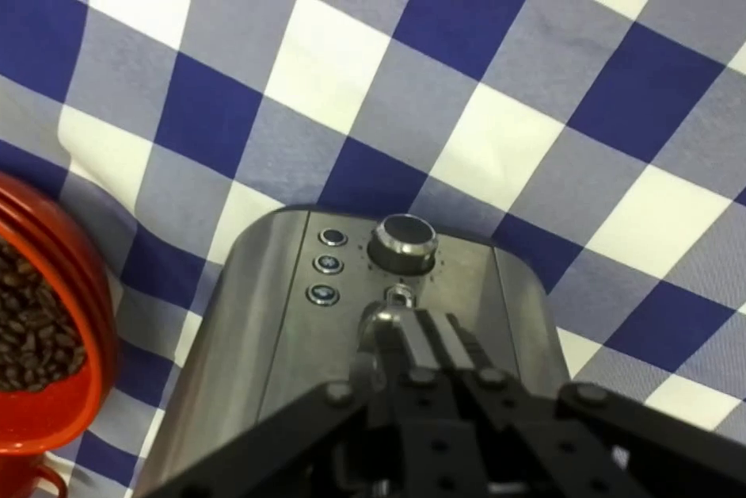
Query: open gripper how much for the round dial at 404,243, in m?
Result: 0.024m
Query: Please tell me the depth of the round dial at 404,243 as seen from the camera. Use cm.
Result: 21.1cm
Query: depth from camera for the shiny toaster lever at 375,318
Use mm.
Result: 185mm
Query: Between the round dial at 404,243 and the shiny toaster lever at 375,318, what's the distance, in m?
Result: 0.039m
